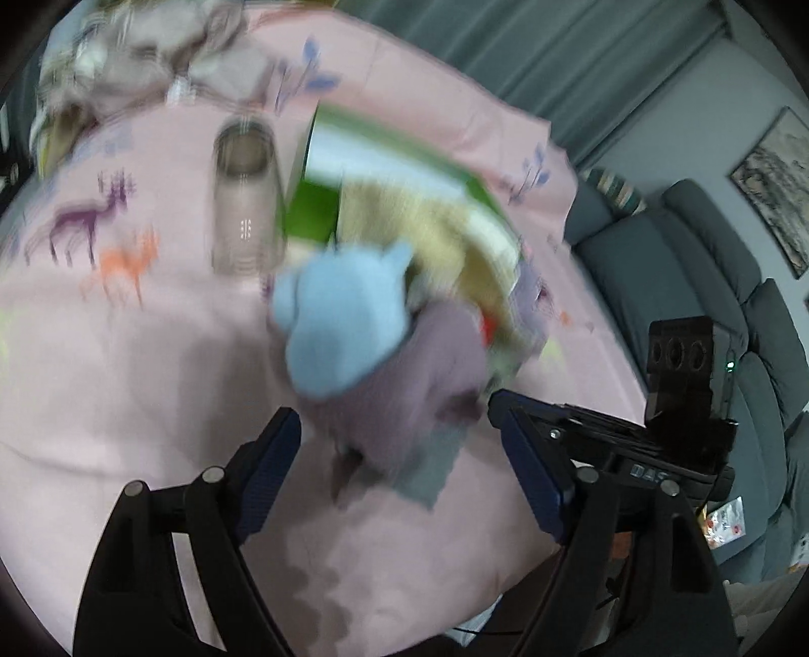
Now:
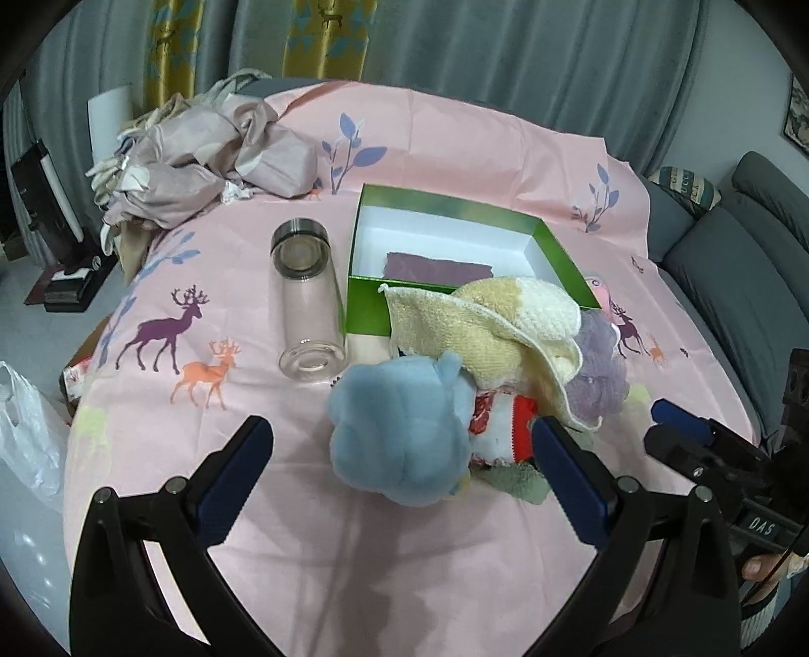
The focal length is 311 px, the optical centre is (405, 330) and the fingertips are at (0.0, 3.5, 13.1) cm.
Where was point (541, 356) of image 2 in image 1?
[488, 261]
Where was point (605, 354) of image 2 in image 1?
[531, 297]
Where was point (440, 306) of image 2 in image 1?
[399, 195]
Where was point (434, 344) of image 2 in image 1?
[383, 235]
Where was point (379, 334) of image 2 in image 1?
[316, 239]
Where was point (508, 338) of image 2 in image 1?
[459, 238]
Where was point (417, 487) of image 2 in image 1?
[367, 386]
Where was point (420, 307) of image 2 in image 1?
[377, 195]
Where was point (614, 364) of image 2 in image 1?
[535, 311]
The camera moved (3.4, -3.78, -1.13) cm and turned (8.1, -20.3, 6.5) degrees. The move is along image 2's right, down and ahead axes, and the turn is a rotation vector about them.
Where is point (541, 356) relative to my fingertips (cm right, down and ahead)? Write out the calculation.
Match in image 1: (488, 261)
Lens distortion: too large to triangulate
Depth by eye ~ 19.5 cm
Right of the camera ~ 9.1 cm
Down from the camera ~ 1.7 cm
Offset = (right, down, depth) - fingertips = (9.1, 1.7, 19.5) - (0.0, 3.5, 13.1) = (9.1, -1.8, 6.4) cm
Is that point where the fingertips would close? no
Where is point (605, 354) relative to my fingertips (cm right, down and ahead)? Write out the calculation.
Match in image 1: (531, 297)
Lens distortion: too large to triangulate
Depth by eye ~ 26.8 cm
Right of the camera ~ 20.3 cm
Down from the camera ~ 2.4 cm
Offset = (right, down, depth) - fingertips = (20.3, 2.4, 26.8) - (0.0, 3.5, 13.1) = (20.3, -1.1, 13.7) cm
Is that point where the fingertips would close? no
